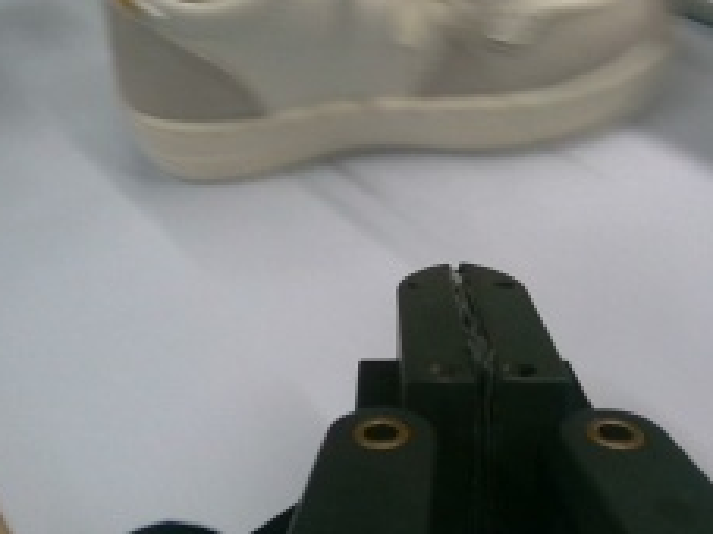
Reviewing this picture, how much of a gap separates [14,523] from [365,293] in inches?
3.66

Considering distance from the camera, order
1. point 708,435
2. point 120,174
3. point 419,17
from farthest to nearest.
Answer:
point 120,174 → point 419,17 → point 708,435

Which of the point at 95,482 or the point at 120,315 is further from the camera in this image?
the point at 120,315

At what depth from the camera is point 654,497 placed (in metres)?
0.059

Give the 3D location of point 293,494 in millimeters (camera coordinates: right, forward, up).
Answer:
(-13, 142, -48)

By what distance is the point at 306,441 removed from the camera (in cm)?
15.0

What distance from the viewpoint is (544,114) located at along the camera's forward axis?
19.0 cm

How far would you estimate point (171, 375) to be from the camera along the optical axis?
166 millimetres

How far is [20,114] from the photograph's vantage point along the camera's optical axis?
24.5 cm

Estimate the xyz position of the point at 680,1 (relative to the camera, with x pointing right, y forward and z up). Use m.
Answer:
(0.113, 0.233, 0.093)

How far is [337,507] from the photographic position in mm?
61

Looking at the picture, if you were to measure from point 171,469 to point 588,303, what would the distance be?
0.341 feet

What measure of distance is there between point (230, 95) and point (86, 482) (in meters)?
0.101

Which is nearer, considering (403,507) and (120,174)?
(403,507)

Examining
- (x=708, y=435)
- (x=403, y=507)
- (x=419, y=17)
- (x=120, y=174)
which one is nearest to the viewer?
(x=403, y=507)

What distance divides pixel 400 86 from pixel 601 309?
79 millimetres

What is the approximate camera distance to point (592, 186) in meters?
0.187

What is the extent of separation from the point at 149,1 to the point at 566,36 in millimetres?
105

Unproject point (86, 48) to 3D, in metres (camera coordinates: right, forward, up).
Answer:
(-0.102, 0.266, 0.083)

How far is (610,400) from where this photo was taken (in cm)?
14.5

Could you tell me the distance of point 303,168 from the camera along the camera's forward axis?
20.7 centimetres

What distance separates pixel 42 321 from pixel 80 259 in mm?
22

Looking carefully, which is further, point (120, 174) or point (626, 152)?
point (120, 174)
